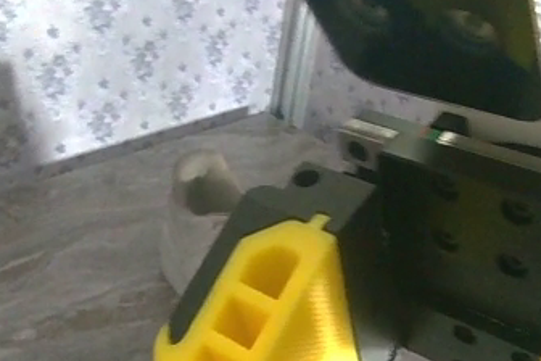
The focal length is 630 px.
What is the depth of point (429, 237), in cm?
14.2
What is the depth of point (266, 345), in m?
0.118
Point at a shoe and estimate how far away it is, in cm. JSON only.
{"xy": [203, 189], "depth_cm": 55.7}
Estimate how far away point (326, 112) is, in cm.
96.7
